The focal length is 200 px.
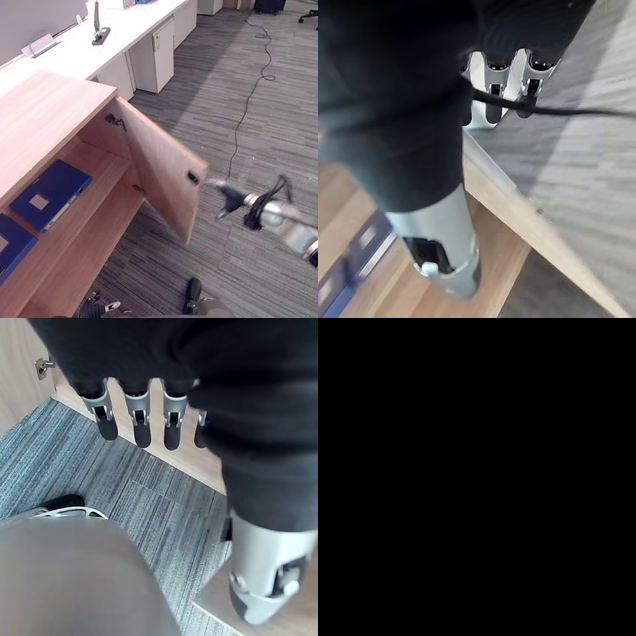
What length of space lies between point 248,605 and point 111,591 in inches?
2.50

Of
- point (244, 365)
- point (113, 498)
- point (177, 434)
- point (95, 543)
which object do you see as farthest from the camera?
point (113, 498)

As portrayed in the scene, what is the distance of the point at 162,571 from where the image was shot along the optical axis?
2.020 ft

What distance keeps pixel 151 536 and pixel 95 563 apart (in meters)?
0.538

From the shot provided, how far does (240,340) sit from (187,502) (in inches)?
26.64

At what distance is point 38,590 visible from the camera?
0.090m

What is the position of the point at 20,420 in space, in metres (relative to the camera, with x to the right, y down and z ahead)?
(-0.359, -0.147, 0.540)

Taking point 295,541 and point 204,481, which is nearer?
point 295,541

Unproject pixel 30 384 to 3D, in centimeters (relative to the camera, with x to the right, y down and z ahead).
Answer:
(-29.2, -21.1, 47.4)

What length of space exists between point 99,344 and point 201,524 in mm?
690

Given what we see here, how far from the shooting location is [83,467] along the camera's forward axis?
61.6cm

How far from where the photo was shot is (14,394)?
0.456 meters

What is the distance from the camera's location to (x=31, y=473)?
56.7cm

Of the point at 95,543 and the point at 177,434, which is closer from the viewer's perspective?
the point at 95,543

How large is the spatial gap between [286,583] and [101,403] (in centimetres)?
13.4

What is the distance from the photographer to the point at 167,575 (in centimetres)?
61.7

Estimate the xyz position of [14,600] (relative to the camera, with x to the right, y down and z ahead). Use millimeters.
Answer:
(-61, 52, 84)

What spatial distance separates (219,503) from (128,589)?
68.8 cm

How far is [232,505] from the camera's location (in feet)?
0.199

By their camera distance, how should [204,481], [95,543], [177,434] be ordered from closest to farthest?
[95,543] < [177,434] < [204,481]

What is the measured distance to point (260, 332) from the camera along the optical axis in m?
0.039

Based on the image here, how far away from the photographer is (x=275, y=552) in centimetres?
5.6

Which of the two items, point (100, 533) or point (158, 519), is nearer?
point (100, 533)
